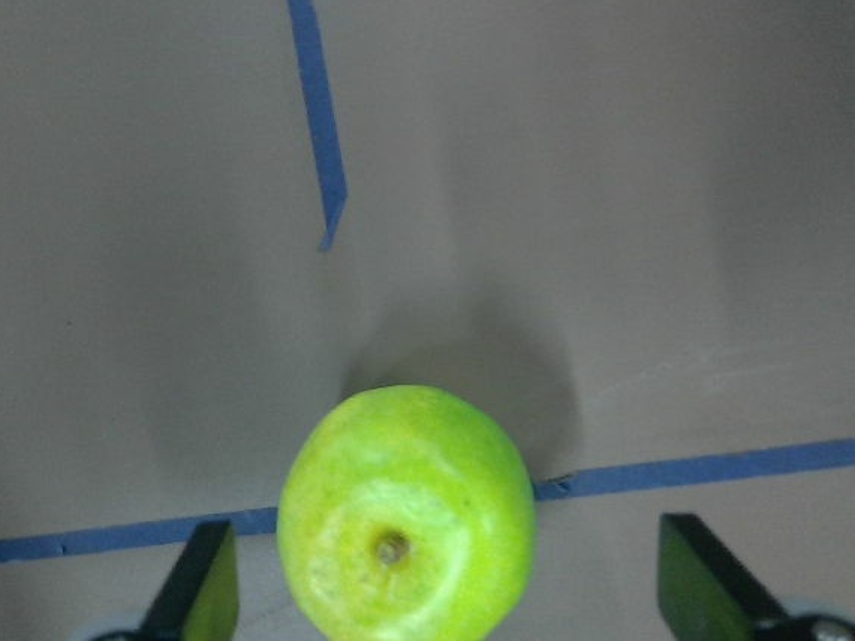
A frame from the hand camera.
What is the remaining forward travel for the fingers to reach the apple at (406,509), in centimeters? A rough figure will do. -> Around 3 centimeters to go.
